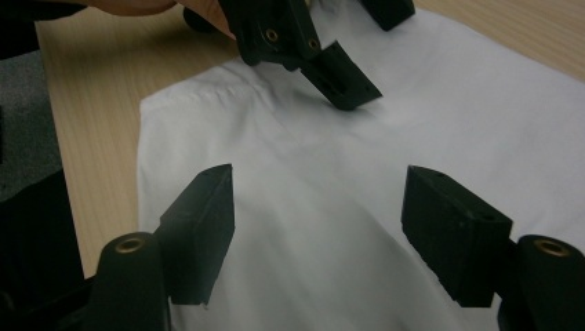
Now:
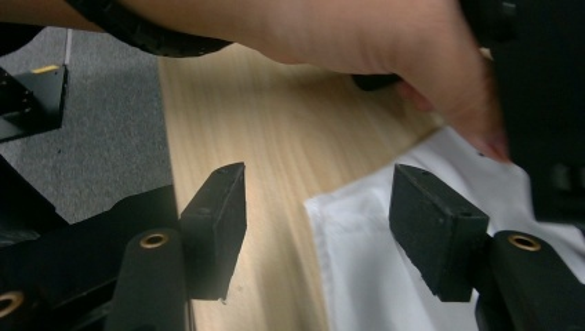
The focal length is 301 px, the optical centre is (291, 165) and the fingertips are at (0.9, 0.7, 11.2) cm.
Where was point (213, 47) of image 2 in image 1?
[67, 11]
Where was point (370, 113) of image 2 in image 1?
[205, 50]
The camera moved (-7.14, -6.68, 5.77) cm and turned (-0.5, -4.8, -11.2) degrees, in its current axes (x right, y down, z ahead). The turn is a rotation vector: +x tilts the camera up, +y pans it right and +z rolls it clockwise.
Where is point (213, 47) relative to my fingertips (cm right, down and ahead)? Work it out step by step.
Match in image 1: (67, 11)
Lens distortion: small
With the camera's turn undone = (67, 11) rotated by (0.5, 4.8, 11.2) degrees = (135, -21)
Disparity in x = 135 − 213 = -78 px
Pixels from centre = 135 − 291 = -156 px
Depth = (focal length × move right − pixels from centre × move ahead) ÷ disparity = (301 × (-7.14) − (-156) × 5.77) ÷ (-78) = (-2149.14 − (-900.12)) ÷ (-78) = -1249.02 ÷ (-78) = 16.0 cm
Right of the camera = (x − centre x) × depth ÷ focal length = (213 − 291) × 16.0 ÷ 301 = -4.1 cm
Down from the camera = (y − centre y) × depth ÷ focal length = (47 − 165) × 16.0 ÷ 301 = -6.3 cm
From the fingertips = (right, down, depth) − fingertips = (-4.1, -6.3, 16.0) − (0.9, 0.7, 11.2) = (-5.0, -7.0, 4.8) cm
If I closed now, would that point be between the fingertips? no
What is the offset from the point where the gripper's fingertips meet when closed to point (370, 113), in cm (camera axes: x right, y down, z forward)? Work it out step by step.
Match in image 1: (205, 50)
Lens distortion: small
With the camera's turn undone = (205, 50) rotated by (0.5, 4.8, 11.2) degrees = (255, 37)
Disparity in x = 255 − 370 = -115 px
Pixels from centre = 255 − 291 = -36 px
Depth = (focal length × move right − pixels from centre × move ahead) ÷ disparity = (301 × (-7.14) − (-36) × 5.77) ÷ (-115) = (-2149.14 − (-207.72)) ÷ (-115) = -1941.42 ÷ (-115) = 16.9 cm
Right of the camera = (x − centre x) × depth ÷ focal length = (370 − 291) × 16.9 ÷ 301 = 4.4 cm
Down from the camera = (y − centre y) × depth ÷ focal length = (113 − 165) × 16.9 ÷ 301 = -2.9 cm
From the fingertips = (right, down, depth) − fingertips = (4.4, -2.9, 16.9) − (0.9, 0.7, 11.2) = (3.5, -3.6, 5.7) cm
If I closed now, would that point be between the fingertips? no
